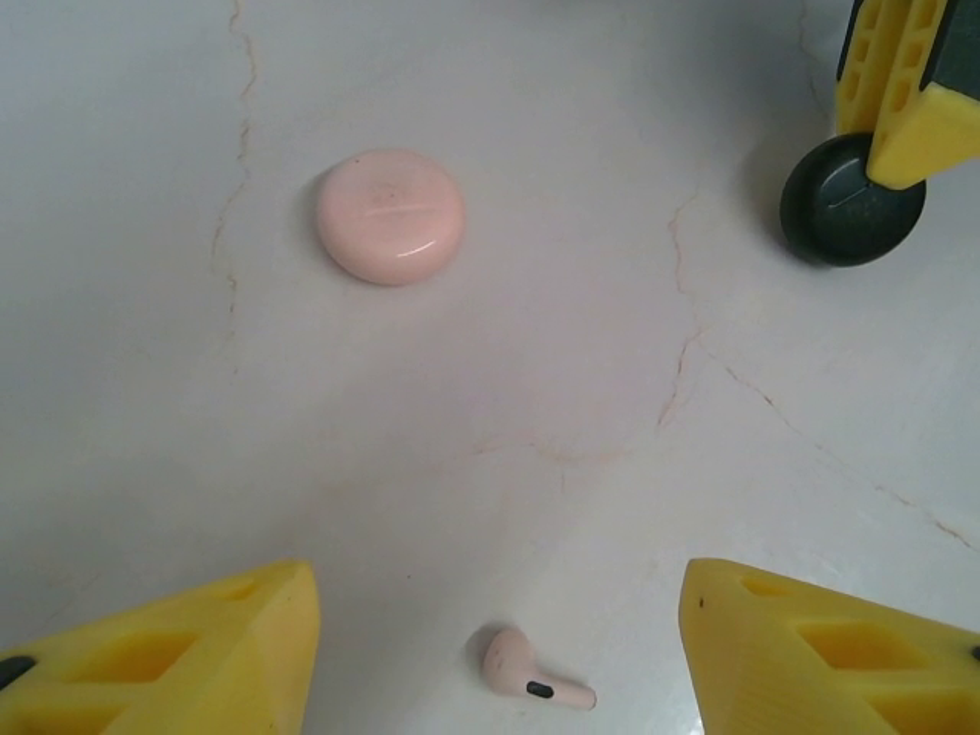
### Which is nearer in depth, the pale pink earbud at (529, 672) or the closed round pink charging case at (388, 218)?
The pale pink earbud

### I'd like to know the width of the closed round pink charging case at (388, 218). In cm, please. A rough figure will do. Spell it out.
Five centimetres

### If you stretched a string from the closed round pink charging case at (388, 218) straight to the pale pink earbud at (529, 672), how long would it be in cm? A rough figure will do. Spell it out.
Fourteen centimetres

